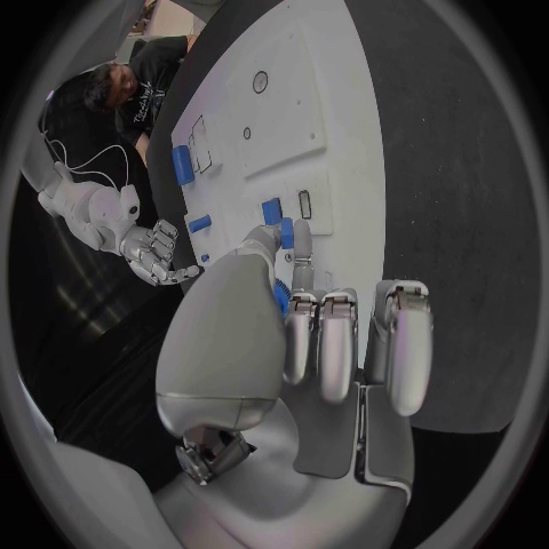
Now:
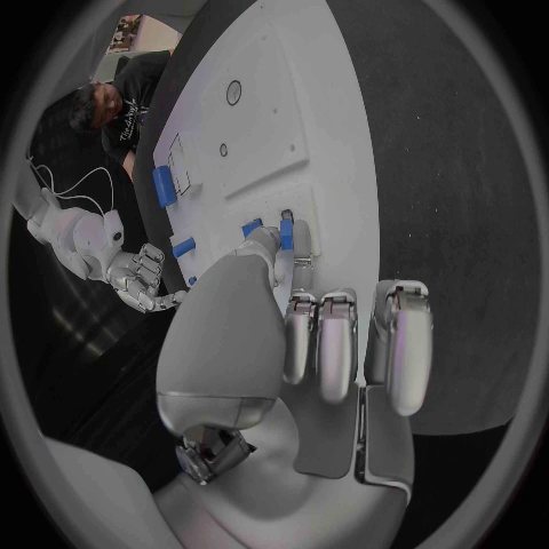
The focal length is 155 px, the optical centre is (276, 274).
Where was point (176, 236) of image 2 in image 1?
[191, 214]
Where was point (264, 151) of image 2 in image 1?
[286, 137]
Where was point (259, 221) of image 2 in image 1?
[277, 200]
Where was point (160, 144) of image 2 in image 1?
[180, 125]
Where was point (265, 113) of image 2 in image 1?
[289, 104]
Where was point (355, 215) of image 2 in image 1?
[364, 200]
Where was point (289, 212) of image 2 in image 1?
[306, 192]
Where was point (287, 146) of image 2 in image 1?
[308, 134]
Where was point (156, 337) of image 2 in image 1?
[160, 318]
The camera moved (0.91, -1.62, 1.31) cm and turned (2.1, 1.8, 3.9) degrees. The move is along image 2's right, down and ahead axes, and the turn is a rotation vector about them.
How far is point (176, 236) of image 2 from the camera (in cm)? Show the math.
In image 1: (191, 214)
Lens distortion: too large to triangulate
Depth by eye ~ 26.9 cm
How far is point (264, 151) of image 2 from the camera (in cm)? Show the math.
In image 1: (286, 137)
Lens distortion: too large to triangulate
Depth by eye ~ 12.0 cm
